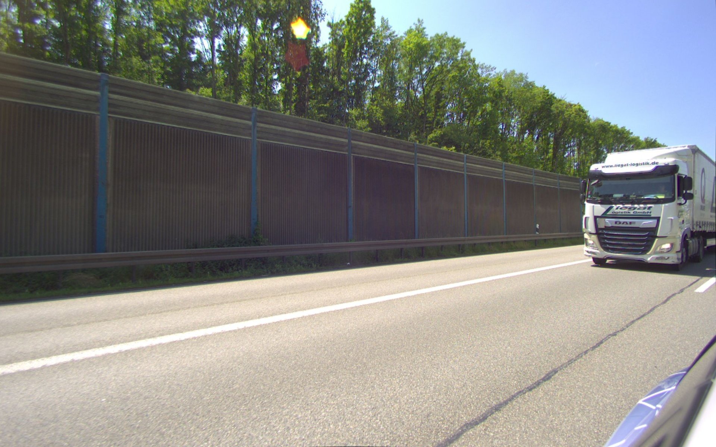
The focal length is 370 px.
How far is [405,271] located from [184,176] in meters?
6.77

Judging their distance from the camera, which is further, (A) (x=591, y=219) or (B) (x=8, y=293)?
(A) (x=591, y=219)

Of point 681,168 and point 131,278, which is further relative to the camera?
point 681,168

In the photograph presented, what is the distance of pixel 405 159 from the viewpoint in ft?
54.3

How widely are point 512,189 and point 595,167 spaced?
1005 centimetres

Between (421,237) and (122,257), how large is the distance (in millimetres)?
12005

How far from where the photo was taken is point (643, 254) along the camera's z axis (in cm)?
1139

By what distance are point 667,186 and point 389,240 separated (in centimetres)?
946

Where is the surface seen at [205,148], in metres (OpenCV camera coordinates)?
(-4.31, -1.98, 10.80)

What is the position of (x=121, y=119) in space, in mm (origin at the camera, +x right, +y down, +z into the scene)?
(-5937, -2481, 9501)

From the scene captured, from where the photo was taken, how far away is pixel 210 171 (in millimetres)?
10843

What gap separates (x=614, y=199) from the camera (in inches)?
471

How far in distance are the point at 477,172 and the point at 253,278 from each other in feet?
48.8

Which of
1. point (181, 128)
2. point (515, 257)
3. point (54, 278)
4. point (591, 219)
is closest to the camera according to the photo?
point (54, 278)

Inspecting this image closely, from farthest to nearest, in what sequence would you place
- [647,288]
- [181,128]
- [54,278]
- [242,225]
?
[242,225], [181,128], [647,288], [54,278]

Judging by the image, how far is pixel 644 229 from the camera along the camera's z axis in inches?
448

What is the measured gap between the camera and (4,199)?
8.01 metres

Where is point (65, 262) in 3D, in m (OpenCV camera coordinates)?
(-5.91, 0.85, 7.60)

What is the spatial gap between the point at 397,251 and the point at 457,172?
659cm

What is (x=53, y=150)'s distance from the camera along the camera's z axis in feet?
28.1

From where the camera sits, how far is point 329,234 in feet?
44.8

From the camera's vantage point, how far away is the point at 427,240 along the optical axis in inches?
596
